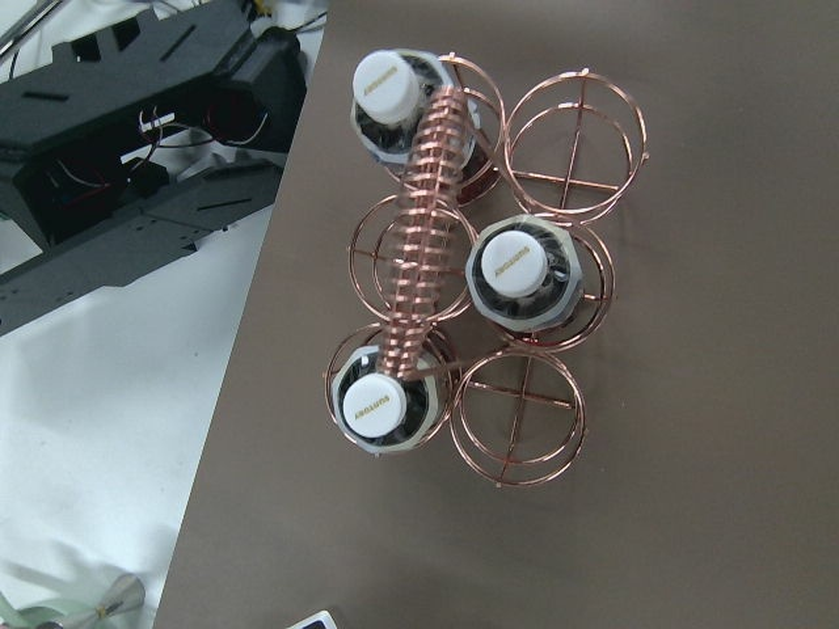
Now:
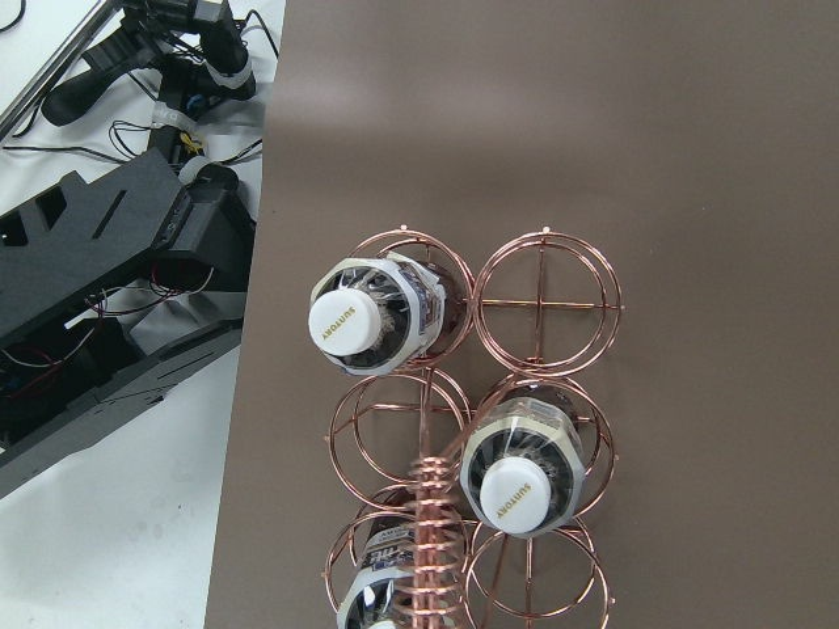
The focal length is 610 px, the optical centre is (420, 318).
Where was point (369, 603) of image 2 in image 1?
[364, 364]
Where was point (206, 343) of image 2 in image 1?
[248, 179]
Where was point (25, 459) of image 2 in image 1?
[65, 265]
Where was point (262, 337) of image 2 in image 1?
[301, 182]
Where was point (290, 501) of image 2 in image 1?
[302, 340]
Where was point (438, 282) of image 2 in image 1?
[475, 109]
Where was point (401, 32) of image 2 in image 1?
out of view
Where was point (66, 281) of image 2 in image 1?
[130, 92]
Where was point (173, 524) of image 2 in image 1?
[187, 368]
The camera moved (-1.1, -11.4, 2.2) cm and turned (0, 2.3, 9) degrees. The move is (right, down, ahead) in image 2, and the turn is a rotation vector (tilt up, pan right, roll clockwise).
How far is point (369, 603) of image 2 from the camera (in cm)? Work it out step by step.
In image 1: (364, 364)
Lens distortion: small
With the camera's turn undone = (364, 364) rotated by (0, -2.3, -9) degrees = (347, 374)
Parallax in y = 374 - 603 = -229 px
Pixels from centre = 374 - 318 = 56 px
Depth = (focal length * move down - pixels from centre * move ahead) / parallax = (610 * (-11.4) - 56 * 2.2) / (-229) = (-6954 - 123.2) / (-229) = -7077.2 / (-229) = 30.9 cm
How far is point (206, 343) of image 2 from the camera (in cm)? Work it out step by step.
In image 1: (248, 179)
Lens distortion: small
With the camera's turn undone = (248, 179) rotated by (0, -2.3, -9) degrees = (201, 208)
Parallax in y = 208 - 343 = -135 px
Pixels from centre = 208 - 318 = -110 px
Depth = (focal length * move down - pixels from centre * move ahead) / parallax = (610 * (-11.4) - (-110) * 2.2) / (-135) = (-6954 - (-242)) / (-135) = -6712 / (-135) = 49.7 cm
